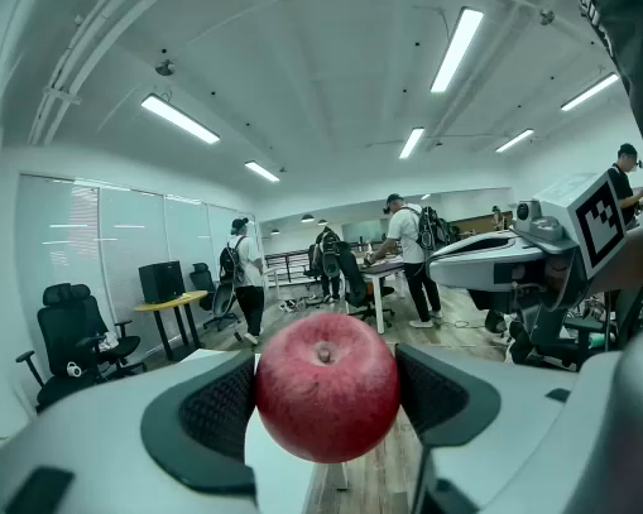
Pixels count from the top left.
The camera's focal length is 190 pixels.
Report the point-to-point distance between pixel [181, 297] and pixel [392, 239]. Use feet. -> 8.8 ft.
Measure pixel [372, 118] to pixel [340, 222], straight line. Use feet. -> 11.1 ft.
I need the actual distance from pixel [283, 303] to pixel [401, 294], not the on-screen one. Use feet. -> 7.3 ft.
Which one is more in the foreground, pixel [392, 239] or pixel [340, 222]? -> Pixel [392, 239].
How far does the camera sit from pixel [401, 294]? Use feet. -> 10.9 ft.
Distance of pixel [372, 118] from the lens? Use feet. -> 11.1 ft.
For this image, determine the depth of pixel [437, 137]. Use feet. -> 12.0 ft.
